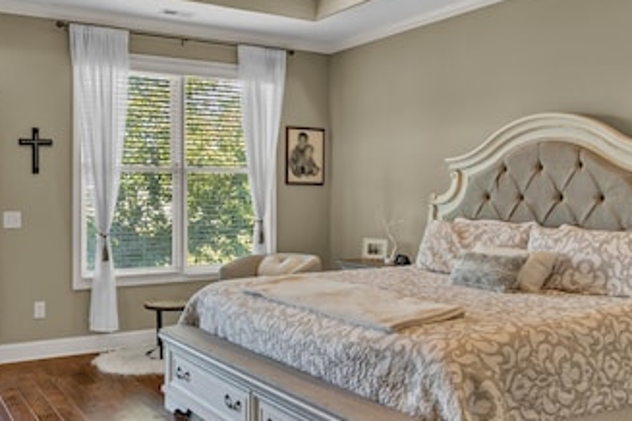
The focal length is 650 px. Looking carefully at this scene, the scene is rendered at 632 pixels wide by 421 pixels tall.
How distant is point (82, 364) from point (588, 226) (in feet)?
11.7

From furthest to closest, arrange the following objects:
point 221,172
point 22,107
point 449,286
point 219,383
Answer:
point 221,172
point 22,107
point 449,286
point 219,383

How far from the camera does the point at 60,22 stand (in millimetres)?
4832

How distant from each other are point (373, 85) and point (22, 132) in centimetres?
298

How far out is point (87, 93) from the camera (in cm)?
490

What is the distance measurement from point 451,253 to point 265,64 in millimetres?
2505

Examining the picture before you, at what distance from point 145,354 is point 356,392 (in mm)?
2775

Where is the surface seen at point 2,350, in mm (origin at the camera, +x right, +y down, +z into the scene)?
(-2340, 1047, 4662)

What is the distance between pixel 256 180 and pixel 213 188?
0.40 m

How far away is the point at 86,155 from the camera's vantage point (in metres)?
4.97

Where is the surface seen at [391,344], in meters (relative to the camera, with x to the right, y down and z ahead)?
(0.28, 0.52, 2.56)

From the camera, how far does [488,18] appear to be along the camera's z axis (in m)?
4.80

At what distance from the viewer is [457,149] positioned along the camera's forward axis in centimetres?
507

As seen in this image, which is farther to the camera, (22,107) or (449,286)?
(22,107)

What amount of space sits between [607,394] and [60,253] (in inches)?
150

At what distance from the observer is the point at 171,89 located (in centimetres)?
543

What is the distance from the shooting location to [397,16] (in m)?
5.28

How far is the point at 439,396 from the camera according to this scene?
235cm

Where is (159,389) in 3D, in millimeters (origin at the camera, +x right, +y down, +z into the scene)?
(-1027, 1164, 4177)

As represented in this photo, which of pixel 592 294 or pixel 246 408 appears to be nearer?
pixel 246 408

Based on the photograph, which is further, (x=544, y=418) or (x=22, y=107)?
(x=22, y=107)

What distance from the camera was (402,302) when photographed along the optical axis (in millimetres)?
3029

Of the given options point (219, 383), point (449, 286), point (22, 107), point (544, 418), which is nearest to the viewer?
point (544, 418)
